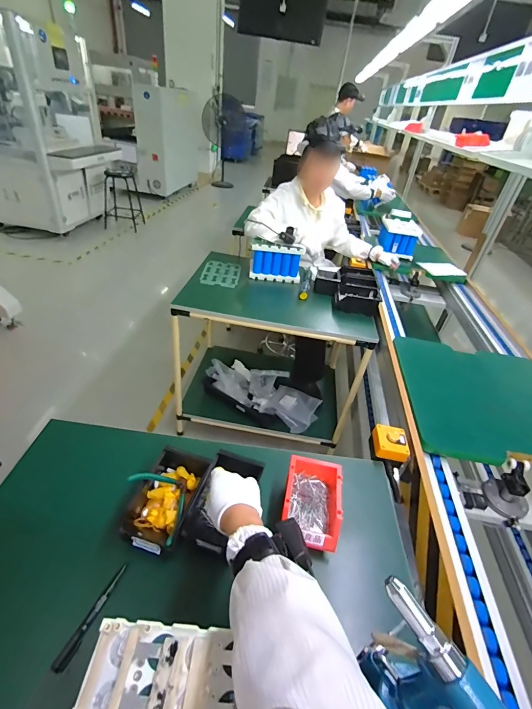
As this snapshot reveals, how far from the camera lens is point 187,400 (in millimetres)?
1882

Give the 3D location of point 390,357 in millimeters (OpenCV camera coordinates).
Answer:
(447, 12, 1207)

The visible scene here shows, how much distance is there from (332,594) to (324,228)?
5.686 ft

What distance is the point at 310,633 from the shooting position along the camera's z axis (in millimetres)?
331

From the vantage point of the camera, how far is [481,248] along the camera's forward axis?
204.4cm

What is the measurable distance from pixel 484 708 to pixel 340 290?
141.9 cm

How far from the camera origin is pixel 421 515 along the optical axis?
0.747 metres

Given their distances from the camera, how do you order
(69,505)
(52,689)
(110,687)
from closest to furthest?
(110,687)
(52,689)
(69,505)

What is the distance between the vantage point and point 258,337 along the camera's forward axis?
8.772 feet

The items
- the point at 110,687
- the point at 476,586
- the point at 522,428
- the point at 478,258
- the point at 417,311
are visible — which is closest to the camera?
the point at 110,687

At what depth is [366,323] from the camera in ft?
4.793

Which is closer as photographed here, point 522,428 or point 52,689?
point 52,689

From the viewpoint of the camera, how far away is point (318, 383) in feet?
6.868

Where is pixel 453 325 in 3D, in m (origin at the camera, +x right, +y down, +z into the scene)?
(1.277, -0.200, 2.293)

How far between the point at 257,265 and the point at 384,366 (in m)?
0.785

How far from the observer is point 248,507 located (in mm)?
540

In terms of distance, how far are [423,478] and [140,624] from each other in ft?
2.088

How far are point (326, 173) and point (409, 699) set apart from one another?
1.905 meters

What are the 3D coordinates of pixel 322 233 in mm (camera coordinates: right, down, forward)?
(318, -690, 1913)

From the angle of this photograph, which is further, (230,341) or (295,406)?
(230,341)

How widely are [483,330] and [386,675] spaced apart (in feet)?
4.846

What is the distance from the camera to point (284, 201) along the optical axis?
169.8 centimetres

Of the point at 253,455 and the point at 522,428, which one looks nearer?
the point at 253,455
